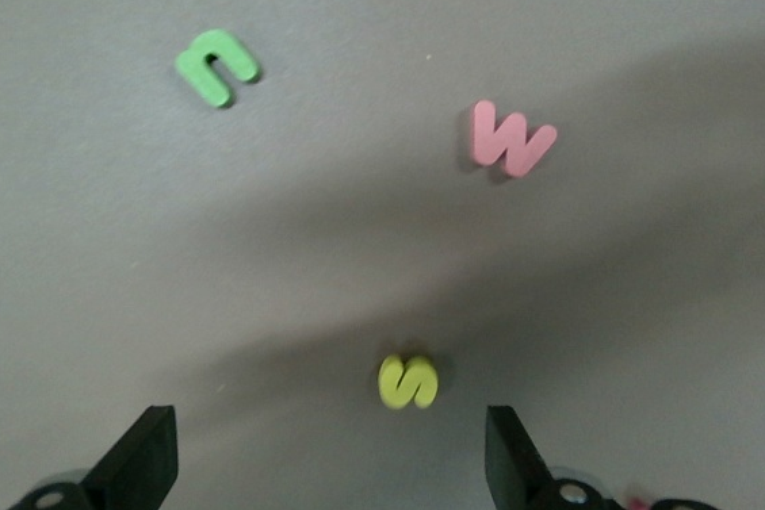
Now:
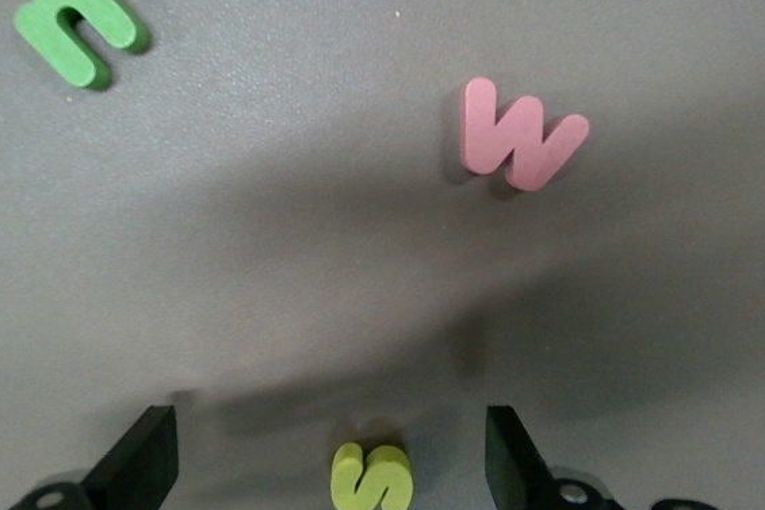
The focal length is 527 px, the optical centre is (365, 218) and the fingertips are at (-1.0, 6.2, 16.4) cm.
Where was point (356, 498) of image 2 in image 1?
[397, 393]
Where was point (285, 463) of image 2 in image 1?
[345, 370]
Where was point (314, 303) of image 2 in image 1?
[364, 259]
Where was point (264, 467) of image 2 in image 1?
[331, 373]
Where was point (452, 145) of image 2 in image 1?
[465, 146]
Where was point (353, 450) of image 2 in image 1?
[395, 360]
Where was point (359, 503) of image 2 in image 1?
[399, 397]
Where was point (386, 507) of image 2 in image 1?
[419, 399]
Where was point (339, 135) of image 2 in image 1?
[386, 140]
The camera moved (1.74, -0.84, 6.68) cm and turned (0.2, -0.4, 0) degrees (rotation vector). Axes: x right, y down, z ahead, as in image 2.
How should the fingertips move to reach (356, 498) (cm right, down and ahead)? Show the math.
Match in image 1: (397, 393)
Lens distortion: small
Corrected for the turn = (397, 393) rotated by (-0.2, 0.4, 0) degrees = (401, 395)
Disparity in y = 395 − 498 = -103 px
Pixels from centre = 395 − 218 = 177 px
Depth = (focal length × move down − pixels from centre × move ahead) ÷ disparity = (527 × (-0.84) − 177 × 6.68) ÷ (-103) = (-442.68 − 1182.36) ÷ (-103) = -1625.04 ÷ (-103) = 15.8 cm
Right of the camera = (x − centre x) × depth ÷ focal length = (356 − 365) × 15.8 ÷ 527 = -0.3 cm
Down from the camera = (y − centre y) × depth ÷ focal length = (498 − 218) × 15.8 ÷ 527 = 8.4 cm
Offset = (right, down, depth) − fingertips = (-0.3, 8.4, 15.8) − (-1.0, 6.2, 16.4) = (0.7, 2.2, -0.6) cm
Between the fingers? no
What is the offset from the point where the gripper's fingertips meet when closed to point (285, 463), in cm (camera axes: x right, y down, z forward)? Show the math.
Match in image 1: (345, 370)
Lens distortion: small
Corrected for the turn = (345, 370) rotated by (-0.2, 0.4, 0) degrees = (349, 372)
Disparity in y = 372 − 463 = -91 px
Pixels from centre = 372 − 218 = 154 px
Depth = (focal length × move down − pixels from centre × move ahead) ÷ disparity = (527 × (-0.84) − 154 × 6.68) ÷ (-91) = (-442.68 − 1028.72) ÷ (-91) = -1471.4 ÷ (-91) = 16.2 cm
Right of the camera = (x − centre x) × depth ÷ focal length = (285 − 365) × 16.2 ÷ 527 = -2.5 cm
Down from the camera = (y − centre y) × depth ÷ focal length = (463 − 218) × 16.2 ÷ 527 = 7.5 cm
Offset = (right, down, depth) − fingertips = (-2.5, 7.5, 16.2) − (-1.0, 6.2, 16.4) = (-1.5, 1.3, -0.2) cm
Between the fingers? maybe
